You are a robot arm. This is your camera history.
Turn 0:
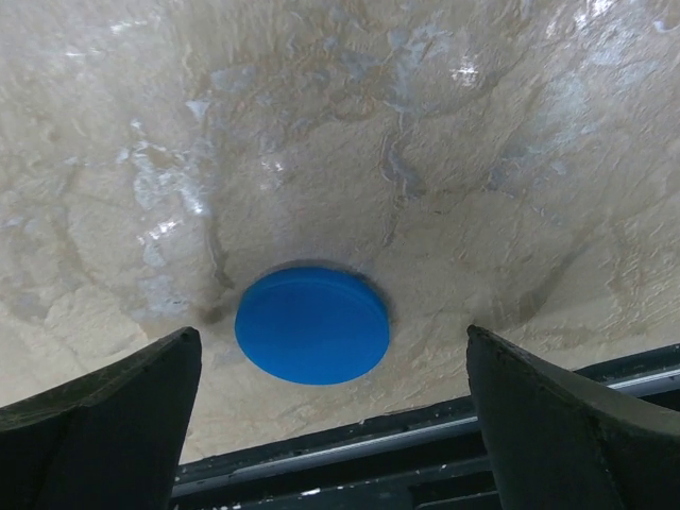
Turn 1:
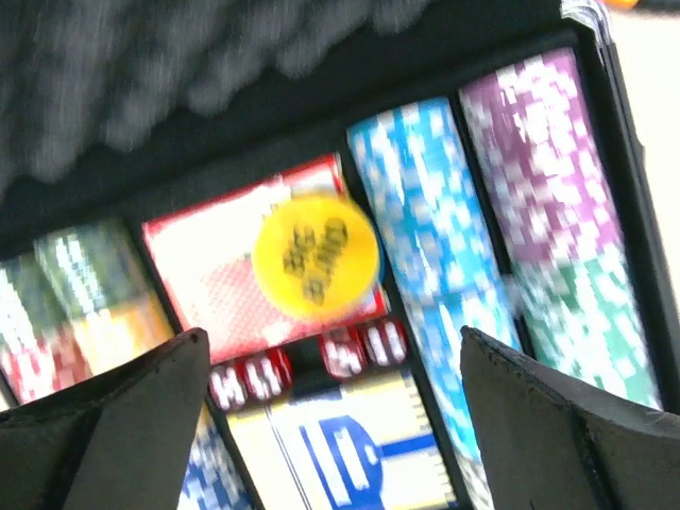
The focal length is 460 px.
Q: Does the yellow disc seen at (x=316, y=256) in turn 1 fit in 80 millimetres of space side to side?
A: Yes
